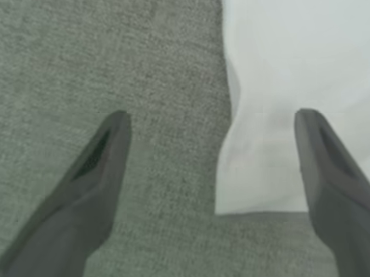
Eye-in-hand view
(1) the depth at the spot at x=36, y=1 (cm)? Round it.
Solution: about 11 cm
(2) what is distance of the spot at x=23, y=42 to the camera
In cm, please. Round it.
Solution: about 11 cm
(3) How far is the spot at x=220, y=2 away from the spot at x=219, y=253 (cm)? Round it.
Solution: about 7 cm
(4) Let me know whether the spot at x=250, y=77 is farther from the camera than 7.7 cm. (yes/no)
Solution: yes
